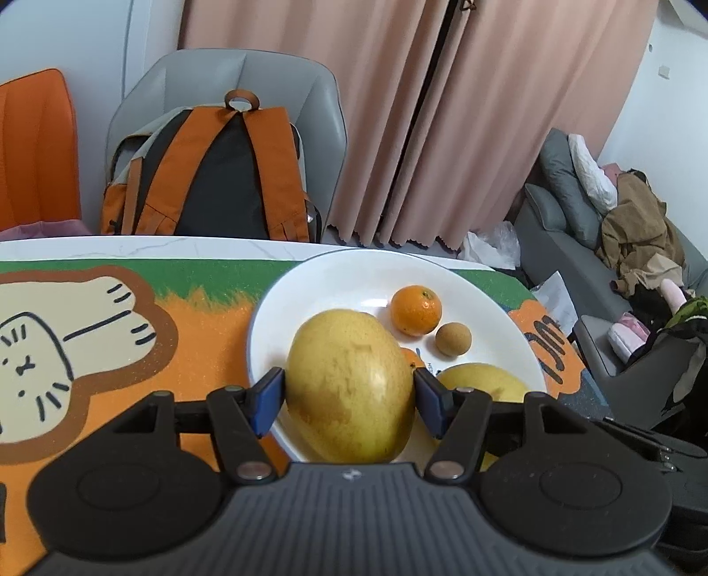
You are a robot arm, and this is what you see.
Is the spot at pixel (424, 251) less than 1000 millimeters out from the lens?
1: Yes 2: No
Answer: 2: No
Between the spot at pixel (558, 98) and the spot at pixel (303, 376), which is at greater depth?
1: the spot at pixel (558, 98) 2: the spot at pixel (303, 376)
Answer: 1: the spot at pixel (558, 98)
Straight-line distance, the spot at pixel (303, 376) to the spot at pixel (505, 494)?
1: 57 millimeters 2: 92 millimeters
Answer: 2: 92 millimeters
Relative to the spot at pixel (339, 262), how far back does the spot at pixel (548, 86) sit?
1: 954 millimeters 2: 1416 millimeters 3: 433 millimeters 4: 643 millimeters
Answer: 1: 954 millimeters
